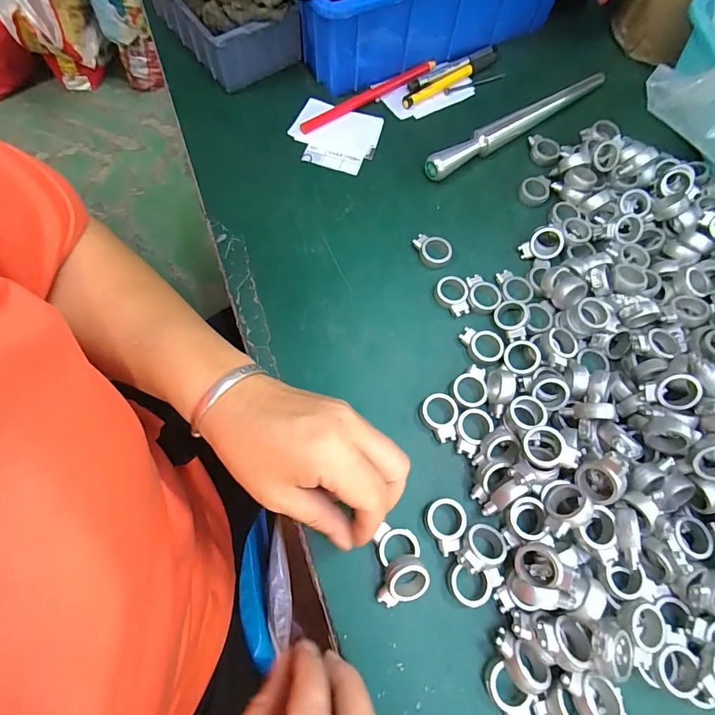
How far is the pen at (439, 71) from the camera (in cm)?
42.4
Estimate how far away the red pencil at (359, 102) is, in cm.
40.0
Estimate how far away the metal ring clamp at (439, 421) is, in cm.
29.5
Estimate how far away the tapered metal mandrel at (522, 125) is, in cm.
39.4
